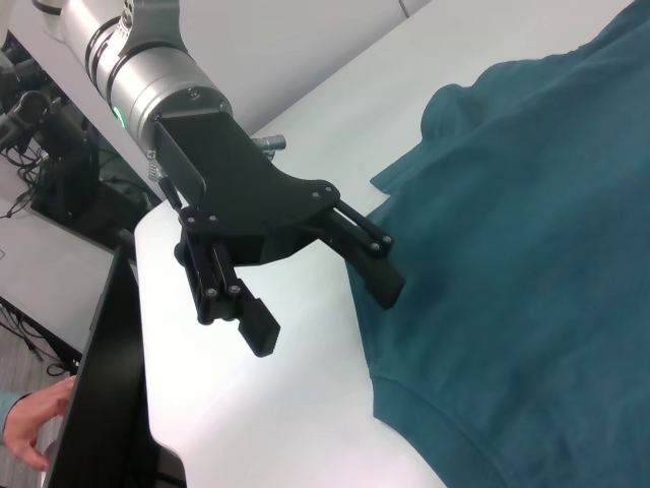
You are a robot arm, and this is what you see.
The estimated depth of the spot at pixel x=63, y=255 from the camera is 1557 mm.
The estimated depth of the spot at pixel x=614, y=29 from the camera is 472 mm.
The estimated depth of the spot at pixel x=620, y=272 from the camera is 320 mm.
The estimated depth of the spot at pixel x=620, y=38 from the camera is 458 mm.
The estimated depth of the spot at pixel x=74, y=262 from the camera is 1574 mm.
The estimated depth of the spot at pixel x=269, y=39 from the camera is 748 mm.
